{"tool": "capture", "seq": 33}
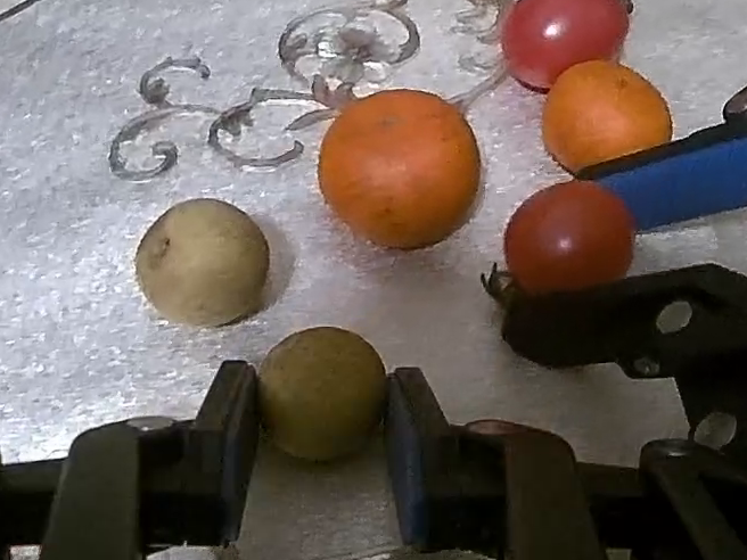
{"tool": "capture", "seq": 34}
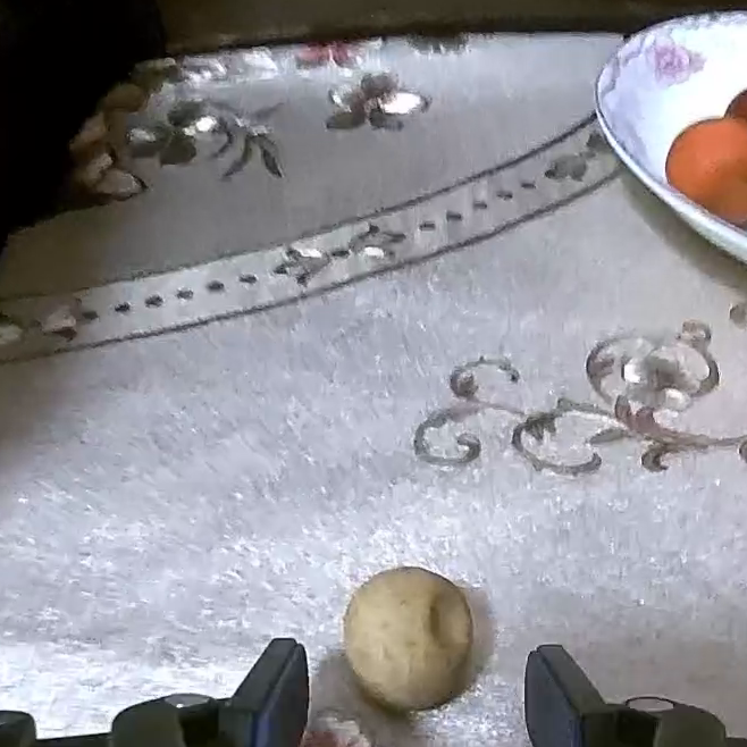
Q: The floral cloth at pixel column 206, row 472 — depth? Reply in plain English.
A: About 21.3cm.
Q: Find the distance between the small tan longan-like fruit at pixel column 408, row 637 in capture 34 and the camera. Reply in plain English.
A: 15.8cm from the camera.
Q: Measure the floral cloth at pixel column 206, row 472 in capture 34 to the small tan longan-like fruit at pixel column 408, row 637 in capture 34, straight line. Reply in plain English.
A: roughly 8.2cm
